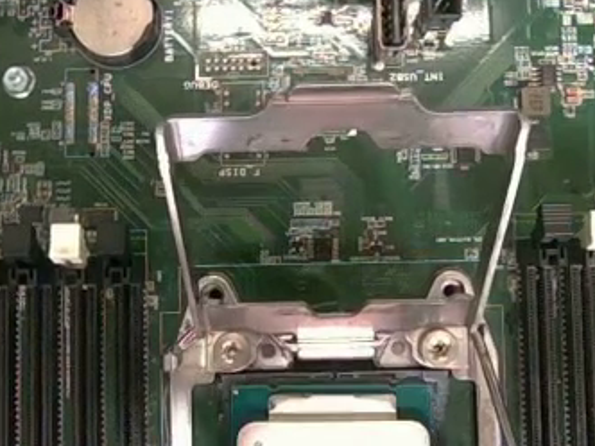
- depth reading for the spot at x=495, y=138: 17 cm
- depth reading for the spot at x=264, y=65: 17 cm
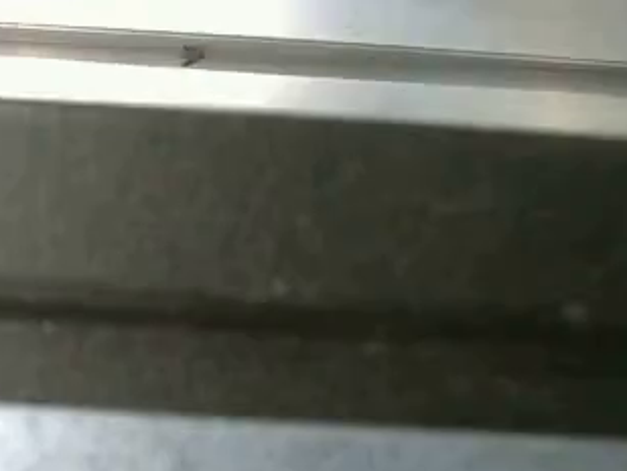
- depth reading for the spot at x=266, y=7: 22 cm
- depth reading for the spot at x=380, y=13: 22 cm
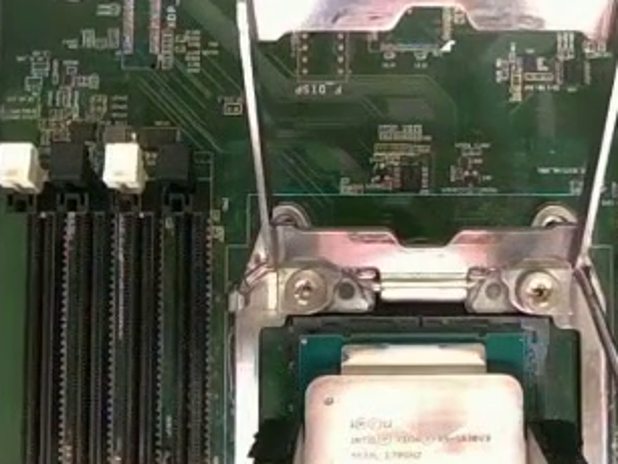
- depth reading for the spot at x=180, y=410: 17 cm
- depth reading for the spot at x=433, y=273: 16 cm
